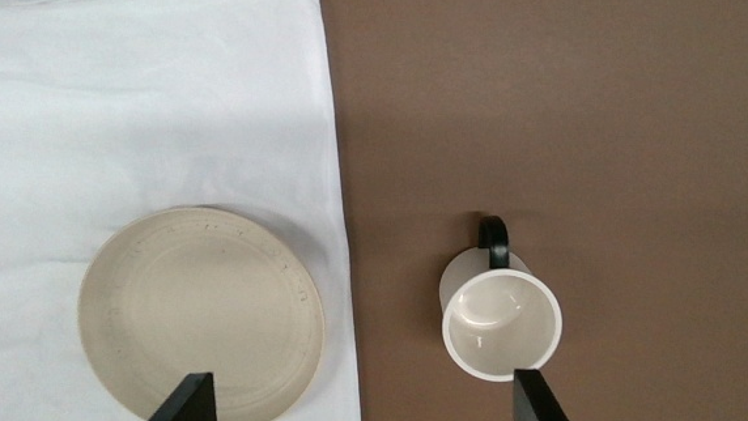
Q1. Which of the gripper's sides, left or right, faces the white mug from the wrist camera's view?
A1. right

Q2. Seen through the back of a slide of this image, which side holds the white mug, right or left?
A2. left

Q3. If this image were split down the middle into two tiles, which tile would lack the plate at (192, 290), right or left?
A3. right

